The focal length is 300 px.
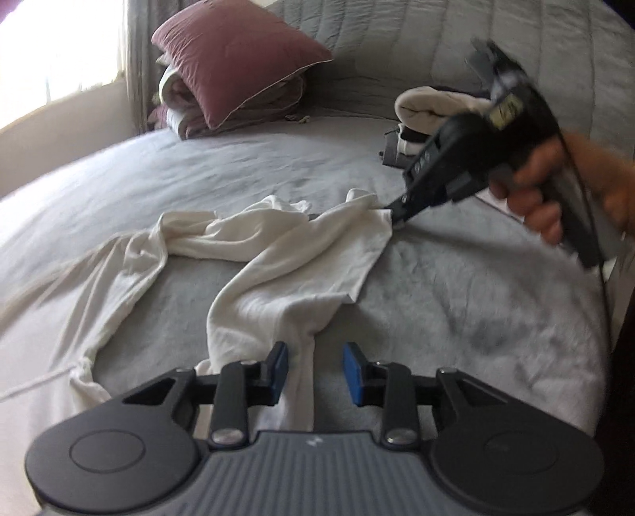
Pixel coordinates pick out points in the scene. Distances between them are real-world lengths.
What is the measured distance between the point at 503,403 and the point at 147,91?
2.456 m

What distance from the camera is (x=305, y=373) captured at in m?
0.147

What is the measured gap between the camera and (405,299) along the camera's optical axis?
19.5 cm

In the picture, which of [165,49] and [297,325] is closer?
[297,325]

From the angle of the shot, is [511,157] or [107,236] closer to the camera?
[511,157]

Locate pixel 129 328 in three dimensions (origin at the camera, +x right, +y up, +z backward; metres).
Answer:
(-0.134, -0.035, -0.183)

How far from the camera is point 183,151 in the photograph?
2.151ft

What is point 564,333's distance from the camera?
6.16 inches

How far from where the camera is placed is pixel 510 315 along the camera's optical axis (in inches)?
6.95

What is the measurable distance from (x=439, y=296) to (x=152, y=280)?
0.726 feet

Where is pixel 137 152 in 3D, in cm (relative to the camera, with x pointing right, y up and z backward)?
(-58.7, 42.2, -78.5)

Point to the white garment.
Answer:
(278,258)

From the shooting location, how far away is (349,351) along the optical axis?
5.11 inches

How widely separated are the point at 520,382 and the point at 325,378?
114 millimetres

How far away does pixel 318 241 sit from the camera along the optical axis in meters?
0.237

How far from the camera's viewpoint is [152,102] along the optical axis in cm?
165.9

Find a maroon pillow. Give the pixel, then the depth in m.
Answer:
[238, 60], 0.630 m

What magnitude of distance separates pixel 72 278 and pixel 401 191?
40.2 cm

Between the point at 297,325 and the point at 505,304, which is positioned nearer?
the point at 297,325

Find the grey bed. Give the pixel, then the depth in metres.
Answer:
[457,298], 0.194 metres

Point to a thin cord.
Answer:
[32, 387]
